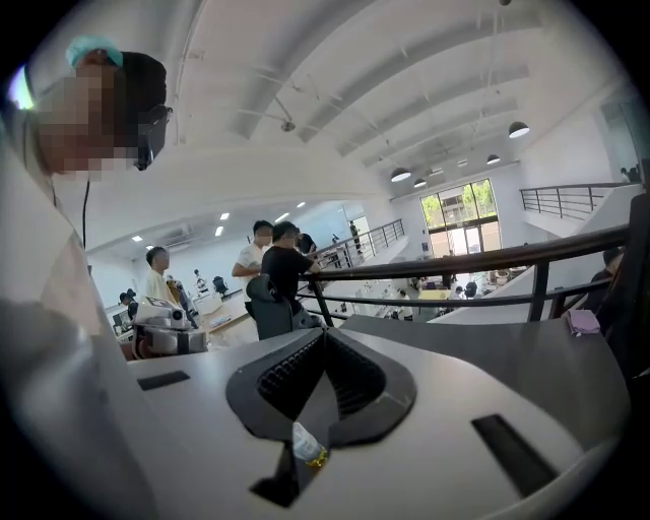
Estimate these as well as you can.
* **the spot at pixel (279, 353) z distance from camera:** 7.7 cm.
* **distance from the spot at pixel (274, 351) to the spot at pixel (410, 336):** 60.4 cm.
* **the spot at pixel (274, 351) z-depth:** 7.8 cm.
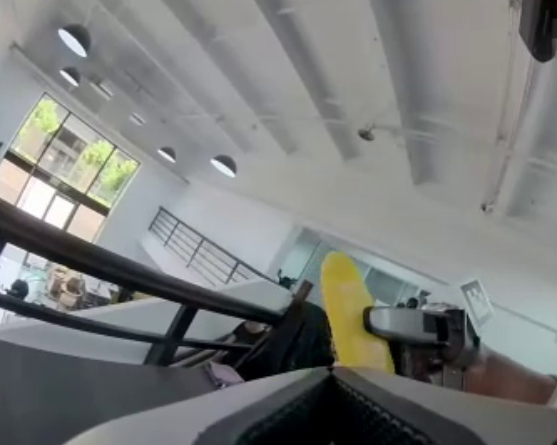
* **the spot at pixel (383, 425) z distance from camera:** 6.2 cm.
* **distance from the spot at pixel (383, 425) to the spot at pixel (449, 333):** 20.0 cm.
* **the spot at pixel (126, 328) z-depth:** 72.7 cm.
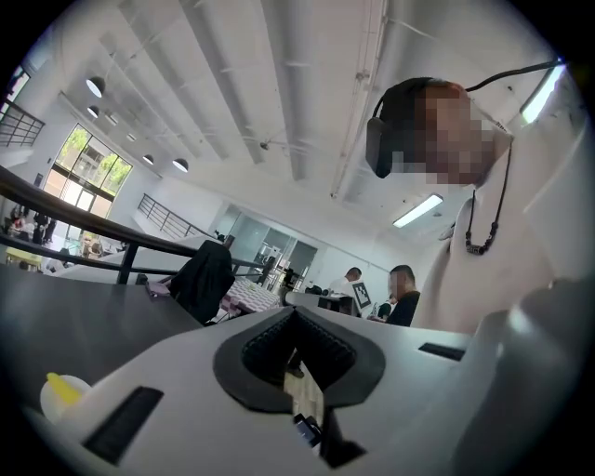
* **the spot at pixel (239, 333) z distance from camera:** 6.5 cm.
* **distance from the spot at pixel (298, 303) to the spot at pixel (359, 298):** 12.8 cm.
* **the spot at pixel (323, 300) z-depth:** 23.6 cm.
